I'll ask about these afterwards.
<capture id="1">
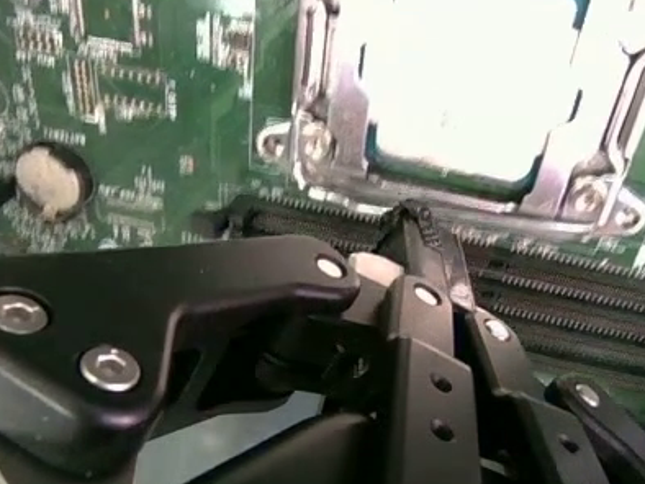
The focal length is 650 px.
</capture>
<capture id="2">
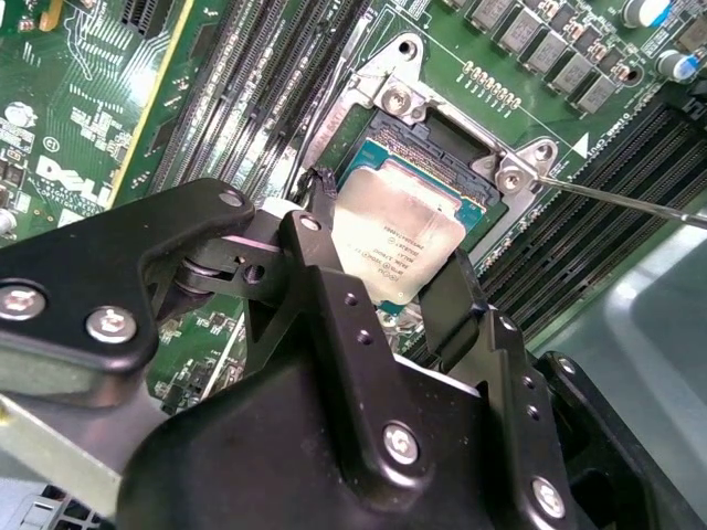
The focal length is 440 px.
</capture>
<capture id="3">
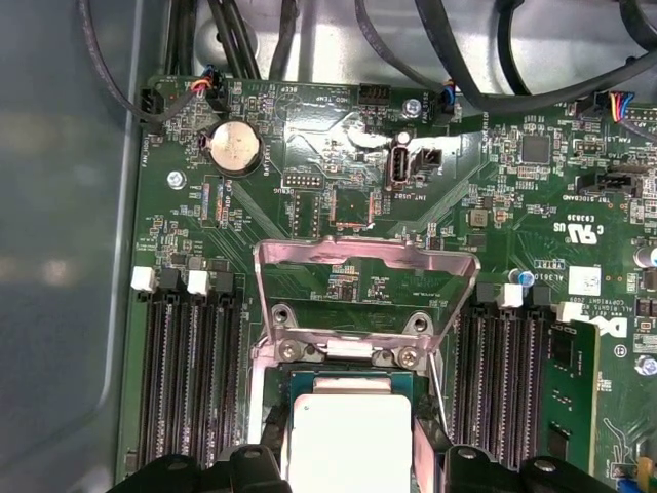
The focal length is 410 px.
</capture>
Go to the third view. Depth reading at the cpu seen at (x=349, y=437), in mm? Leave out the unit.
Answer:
140
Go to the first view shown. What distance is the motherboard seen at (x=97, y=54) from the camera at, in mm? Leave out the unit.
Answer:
181
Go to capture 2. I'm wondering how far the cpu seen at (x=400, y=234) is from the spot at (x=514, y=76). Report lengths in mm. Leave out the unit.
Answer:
59
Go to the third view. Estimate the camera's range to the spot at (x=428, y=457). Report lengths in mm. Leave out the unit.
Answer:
119
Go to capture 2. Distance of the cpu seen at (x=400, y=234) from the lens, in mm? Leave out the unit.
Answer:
144
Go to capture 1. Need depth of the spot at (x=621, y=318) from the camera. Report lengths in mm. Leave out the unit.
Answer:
176
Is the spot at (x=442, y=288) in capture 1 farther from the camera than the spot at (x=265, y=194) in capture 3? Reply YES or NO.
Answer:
NO.
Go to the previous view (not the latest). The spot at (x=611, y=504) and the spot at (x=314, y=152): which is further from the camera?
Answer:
spot at (x=314, y=152)
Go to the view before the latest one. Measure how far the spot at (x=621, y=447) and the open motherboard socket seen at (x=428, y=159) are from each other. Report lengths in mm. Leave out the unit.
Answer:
96
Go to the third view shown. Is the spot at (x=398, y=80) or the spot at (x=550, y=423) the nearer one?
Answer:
spot at (x=550, y=423)
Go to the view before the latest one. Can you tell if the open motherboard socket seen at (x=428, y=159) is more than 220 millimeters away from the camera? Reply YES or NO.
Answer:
NO.
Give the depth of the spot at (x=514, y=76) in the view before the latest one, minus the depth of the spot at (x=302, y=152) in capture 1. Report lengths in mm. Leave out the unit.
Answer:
-40
